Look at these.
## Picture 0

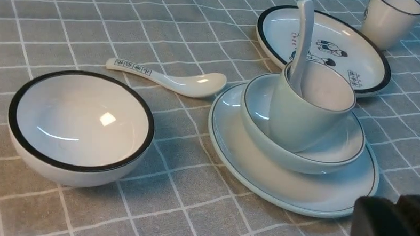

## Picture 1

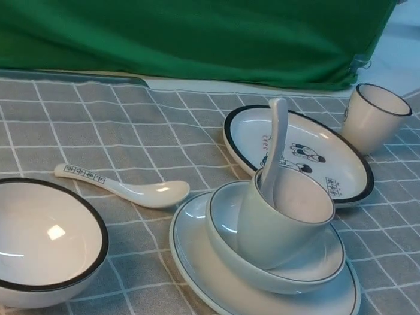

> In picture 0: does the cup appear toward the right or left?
right
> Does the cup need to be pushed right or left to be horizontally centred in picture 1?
left
